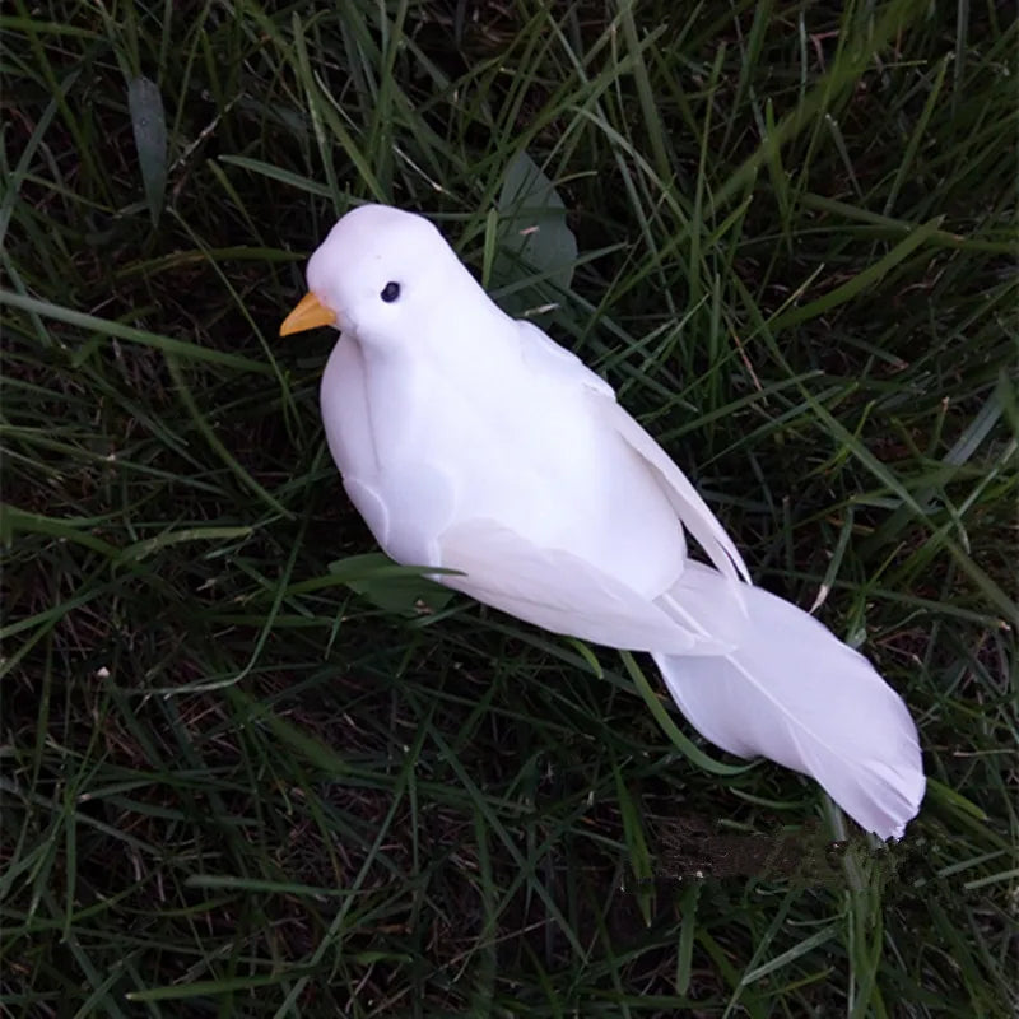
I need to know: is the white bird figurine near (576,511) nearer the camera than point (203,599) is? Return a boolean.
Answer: true
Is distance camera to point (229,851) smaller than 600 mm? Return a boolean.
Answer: true
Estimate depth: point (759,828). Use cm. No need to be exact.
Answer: Estimated at 45 cm.
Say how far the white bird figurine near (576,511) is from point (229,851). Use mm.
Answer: About 144 mm apart.
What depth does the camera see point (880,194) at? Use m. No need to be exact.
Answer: 0.45 m from the camera.
